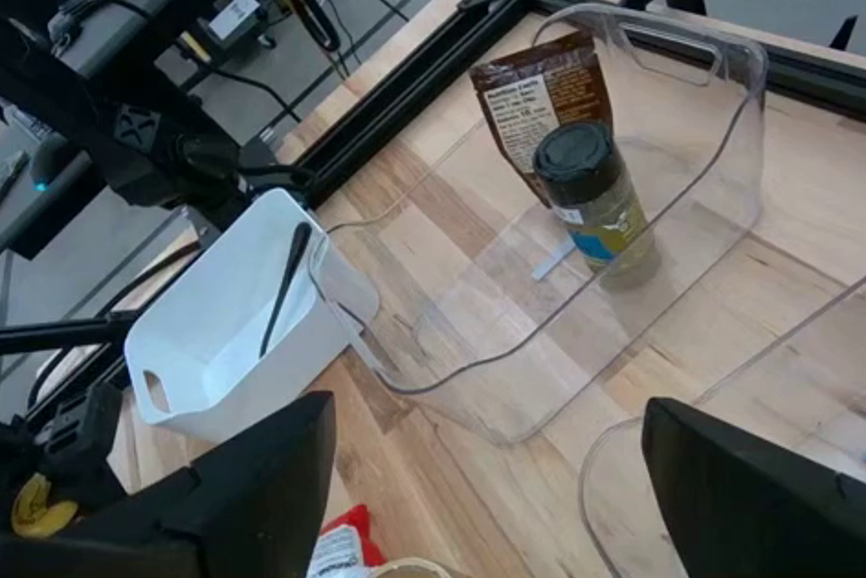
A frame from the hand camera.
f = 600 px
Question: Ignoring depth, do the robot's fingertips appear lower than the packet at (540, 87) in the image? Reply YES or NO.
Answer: YES.

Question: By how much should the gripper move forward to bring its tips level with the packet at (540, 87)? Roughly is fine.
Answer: 30 cm or so.

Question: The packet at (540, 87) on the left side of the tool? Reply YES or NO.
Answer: NO.

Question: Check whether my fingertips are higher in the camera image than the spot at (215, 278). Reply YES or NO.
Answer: NO.

